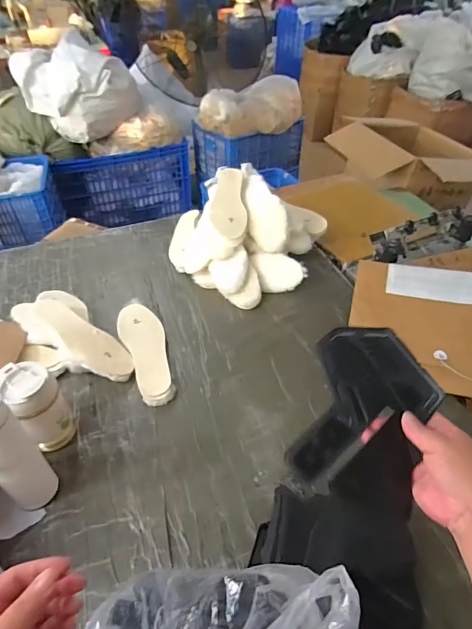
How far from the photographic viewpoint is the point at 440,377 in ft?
2.432

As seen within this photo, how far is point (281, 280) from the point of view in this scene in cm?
93.9

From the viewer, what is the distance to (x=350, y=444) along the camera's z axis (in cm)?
41.4

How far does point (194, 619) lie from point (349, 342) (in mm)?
312

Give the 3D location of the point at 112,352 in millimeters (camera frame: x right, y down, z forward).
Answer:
(-245, 76, 806)

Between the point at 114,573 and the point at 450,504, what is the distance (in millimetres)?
452

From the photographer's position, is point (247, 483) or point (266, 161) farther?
point (266, 161)

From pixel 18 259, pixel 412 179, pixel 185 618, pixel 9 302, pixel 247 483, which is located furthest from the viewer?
pixel 412 179

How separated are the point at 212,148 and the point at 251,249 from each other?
1.514 meters

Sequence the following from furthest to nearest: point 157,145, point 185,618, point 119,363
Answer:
point 157,145 → point 119,363 → point 185,618

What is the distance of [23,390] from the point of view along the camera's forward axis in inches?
23.75

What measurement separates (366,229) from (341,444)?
864 mm

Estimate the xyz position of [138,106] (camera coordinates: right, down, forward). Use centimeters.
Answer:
(-52.9, -113.2, 220.0)

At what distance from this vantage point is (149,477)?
66.0 centimetres

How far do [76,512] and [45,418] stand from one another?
153 millimetres

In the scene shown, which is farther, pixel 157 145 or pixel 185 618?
pixel 157 145

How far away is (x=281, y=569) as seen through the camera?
411 mm

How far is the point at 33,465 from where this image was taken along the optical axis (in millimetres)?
570

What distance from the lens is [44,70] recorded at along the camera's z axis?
1828mm

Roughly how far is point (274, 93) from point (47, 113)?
44.55 inches

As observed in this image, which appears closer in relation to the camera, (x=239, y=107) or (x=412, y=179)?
(x=412, y=179)

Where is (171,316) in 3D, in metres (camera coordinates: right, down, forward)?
(-0.147, 0.004, 0.914)

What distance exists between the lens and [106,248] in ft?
3.615
